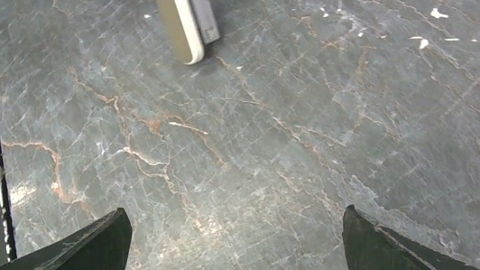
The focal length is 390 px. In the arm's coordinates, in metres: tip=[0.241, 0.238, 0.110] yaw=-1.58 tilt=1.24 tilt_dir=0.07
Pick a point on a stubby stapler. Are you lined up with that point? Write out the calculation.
Stubby stapler: pixel (189, 3)
Spot straight below the gripper: (275, 254)
Offset right in the image ≈ -0.049 m
Offset up in the image ≈ 0.170 m
Image right, in the arm's axes = (cos(yaw), sin(yaw)) = (cos(-1.58), sin(-1.58)) = (-0.009, -1.000)
Image up, in the arm's axes = (-sin(yaw), cos(yaw)) = (1.000, -0.009)
Move = offset right * image right + offset up * image up = -0.049 * (-0.009, -1.000) + 0.170 * (1.000, -0.009) = (0.170, 0.047) m
New position = tip + move = (0.241, 0.238) + (0.170, 0.047) = (0.411, 0.285) m
Distance to move = sqrt(0.170^2 + 0.047^2) = 0.176 m
Lined up (within 0.02 m)? 0.176 >= 0.02, so no
